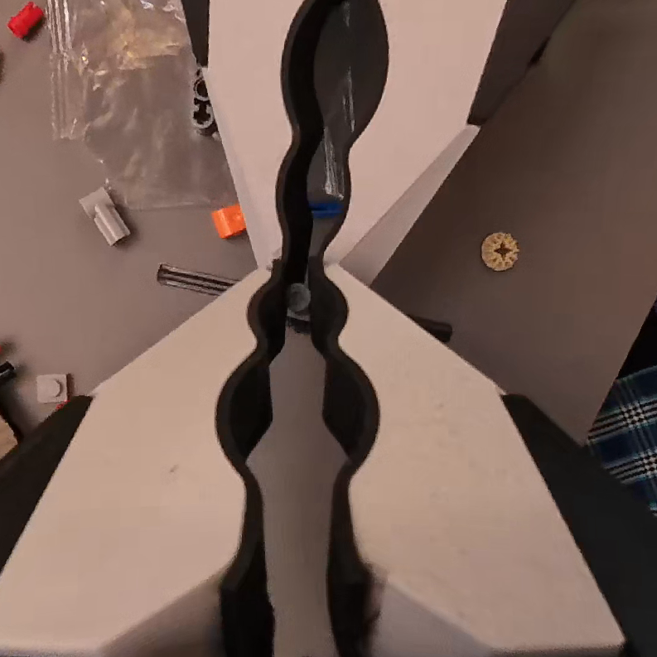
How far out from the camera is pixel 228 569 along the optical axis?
0.229 ft

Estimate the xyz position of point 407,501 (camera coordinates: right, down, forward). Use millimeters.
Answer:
(9, 20, 78)

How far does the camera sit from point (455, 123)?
0.441ft

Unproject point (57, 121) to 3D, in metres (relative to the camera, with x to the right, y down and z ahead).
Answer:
(-0.079, -0.060, 0.192)

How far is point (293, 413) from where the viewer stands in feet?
0.68

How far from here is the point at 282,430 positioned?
20.7 cm

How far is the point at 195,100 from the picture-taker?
0.640ft

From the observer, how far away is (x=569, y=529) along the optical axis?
0.08m

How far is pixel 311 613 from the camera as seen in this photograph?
208 millimetres

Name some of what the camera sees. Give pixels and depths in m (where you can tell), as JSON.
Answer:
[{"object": "clear plastic bag", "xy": [108, 24]}, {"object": "grey stub", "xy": [296, 299], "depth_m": 0.126}, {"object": "tan gear", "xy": [499, 252], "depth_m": 0.225}]

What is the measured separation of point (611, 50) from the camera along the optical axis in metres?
0.24
